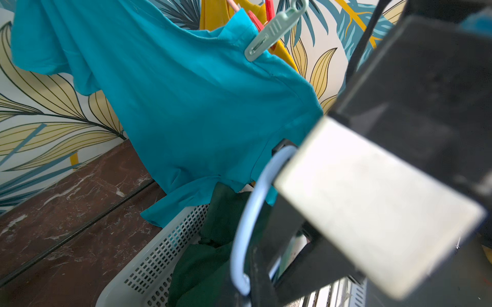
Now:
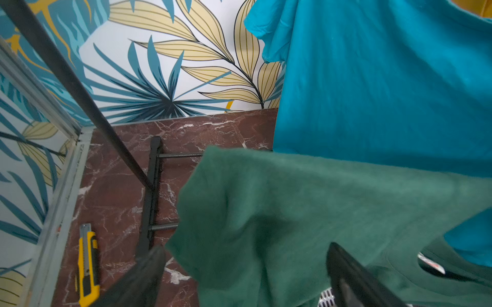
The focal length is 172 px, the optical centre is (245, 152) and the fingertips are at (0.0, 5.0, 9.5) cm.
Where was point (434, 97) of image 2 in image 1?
[213, 94]
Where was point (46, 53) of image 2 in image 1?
out of view
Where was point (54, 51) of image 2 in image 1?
out of view
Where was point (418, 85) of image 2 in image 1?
[201, 88]
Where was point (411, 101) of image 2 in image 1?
[206, 101]
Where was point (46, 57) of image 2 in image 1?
out of view
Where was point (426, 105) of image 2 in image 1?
[214, 101]
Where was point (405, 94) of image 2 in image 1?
[200, 97]
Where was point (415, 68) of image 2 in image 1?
[191, 76]
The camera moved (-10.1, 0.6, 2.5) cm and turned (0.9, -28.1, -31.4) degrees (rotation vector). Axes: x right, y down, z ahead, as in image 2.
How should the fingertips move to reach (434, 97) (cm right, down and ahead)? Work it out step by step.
In image 1: (213, 94)
Lens distortion: small
With the camera's turn undone = (213, 94) rotated by (-0.9, 28.1, 31.4) degrees = (333, 108)
Parallax in x = 333 - 434 = -101 px
Pixels from centre = 333 - 245 = 88 px
Depth = (focal length × move right - pixels from centre × move ahead) / parallax = (172 × (-10.1) - 88 × 2.5) / (-101) = (-1737.2 - 220) / (-101) = -1957.2 / (-101) = 19.4 cm
Right of the camera ≈ 21.3 cm
Down from the camera ≈ -5.9 cm
From the fingertips = (right, down, depth) - fingertips = (21.3, -5.9, 19.4) - (0.0, 5.0, 9.5) = (21.3, -10.9, 9.9) cm
Between the fingers? no
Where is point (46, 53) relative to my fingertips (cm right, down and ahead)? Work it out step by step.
In image 1: out of view, so can't triangulate
Depth by eye ≈ 16.3 cm
Right of the camera ≈ -18.9 cm
Down from the camera ≈ -8.9 cm
From the fingertips = (right, down, depth) - fingertips = (-18.9, -8.9, 16.3) - (0.0, 5.0, 9.5) = (-18.9, -13.9, 6.8) cm
Between the fingers? no
